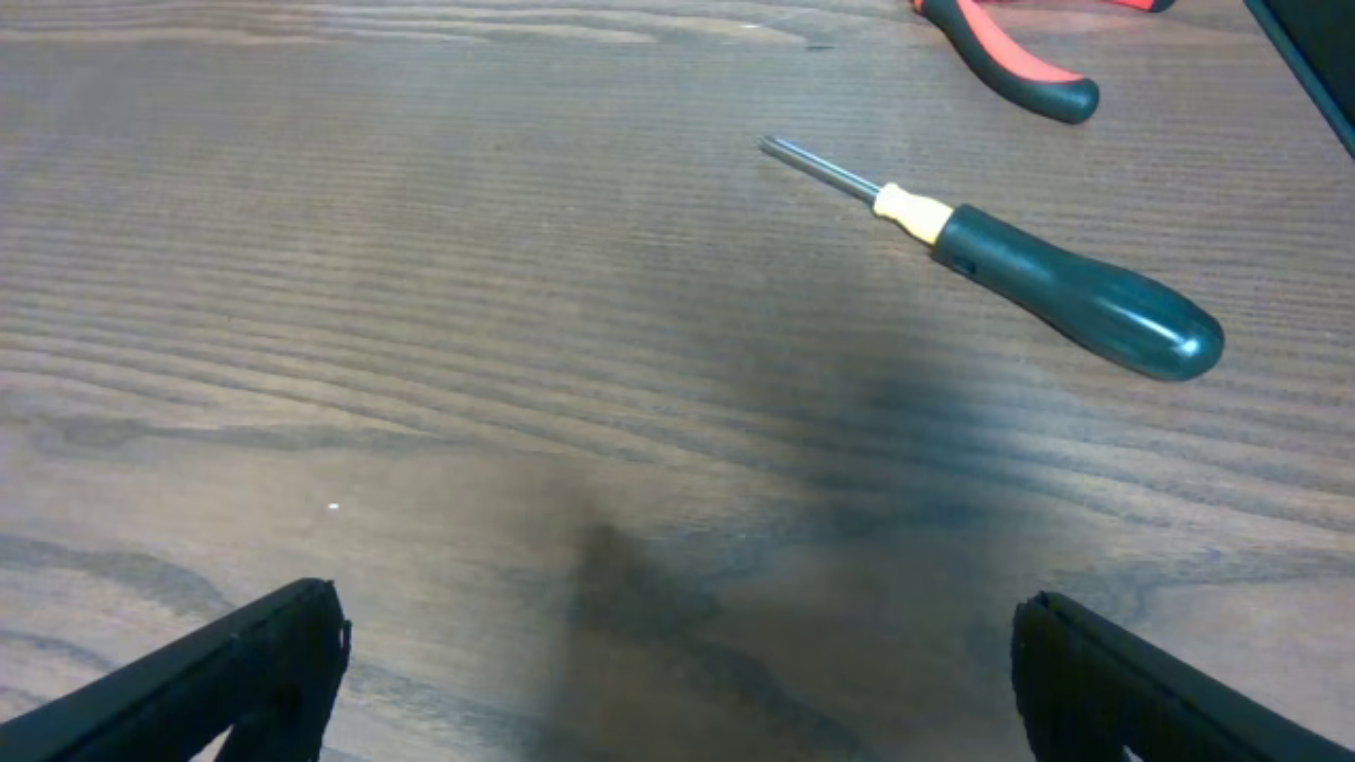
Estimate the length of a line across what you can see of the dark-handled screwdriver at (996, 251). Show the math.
Physical span ≈ 15.0 cm
Opposite edges: (768, 138), (1215, 361)
Apparent span = √((1215 − 768)² + (361 − 138)²) = 500 px
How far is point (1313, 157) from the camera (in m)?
0.21
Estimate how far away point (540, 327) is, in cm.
22.0
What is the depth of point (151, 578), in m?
0.20
